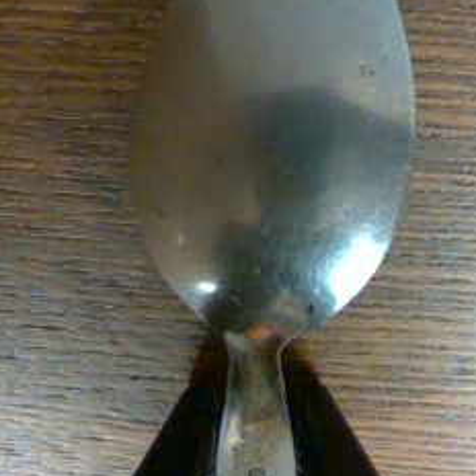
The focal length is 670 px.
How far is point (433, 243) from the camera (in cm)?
8.3
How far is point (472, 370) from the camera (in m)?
0.093
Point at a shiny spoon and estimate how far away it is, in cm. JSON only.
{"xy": [275, 113], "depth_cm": 7.0}
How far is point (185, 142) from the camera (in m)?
0.073
